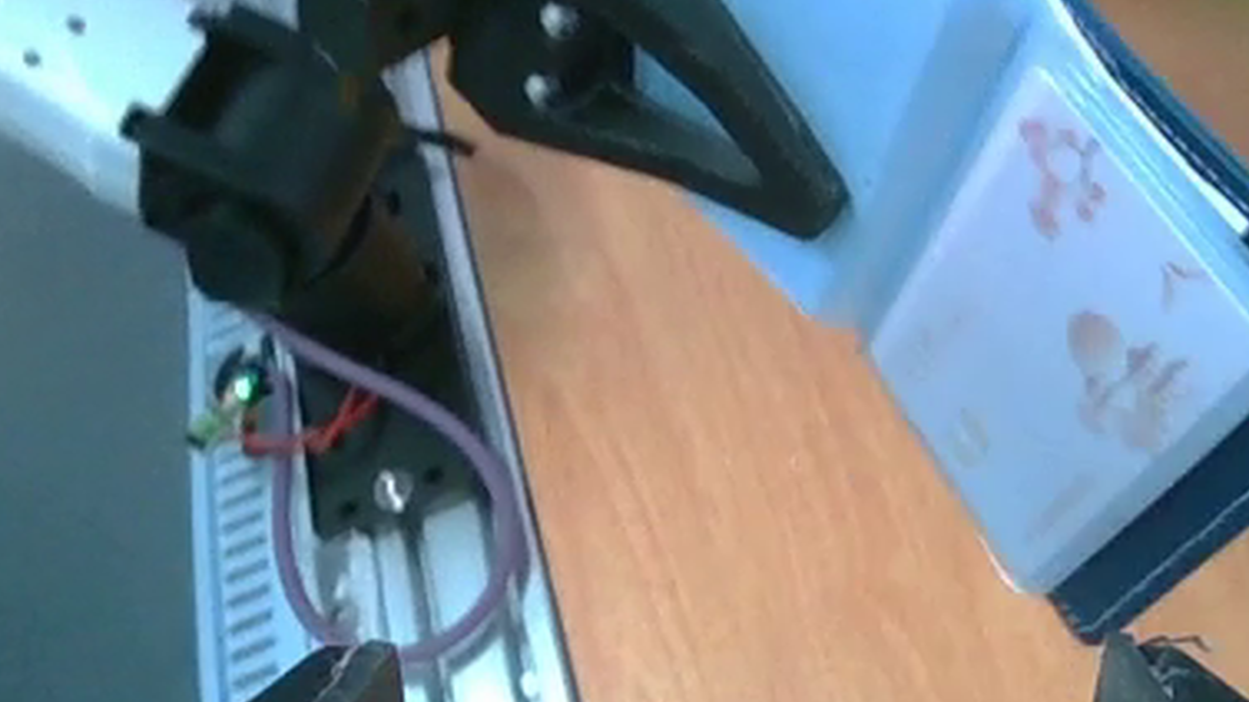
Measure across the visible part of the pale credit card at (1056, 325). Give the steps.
True span ≈ 5.7 cm
Opposite edges: (951, 201), (1182, 474)
Span in the image = √((1182 - 951)² + (474 - 201)²) = 358 px
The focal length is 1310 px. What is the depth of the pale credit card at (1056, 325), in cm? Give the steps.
Depth = focal length × true span / span in the image = 1310 × 5.7 / 358 = 20.9 cm
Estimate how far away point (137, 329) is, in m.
0.587
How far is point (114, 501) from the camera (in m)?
0.532
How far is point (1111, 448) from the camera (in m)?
0.203
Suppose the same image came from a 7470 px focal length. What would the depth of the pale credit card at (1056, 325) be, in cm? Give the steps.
Depth = focal length × true span / span in the image = 7470 × 5.7 / 358 = 118.9 cm
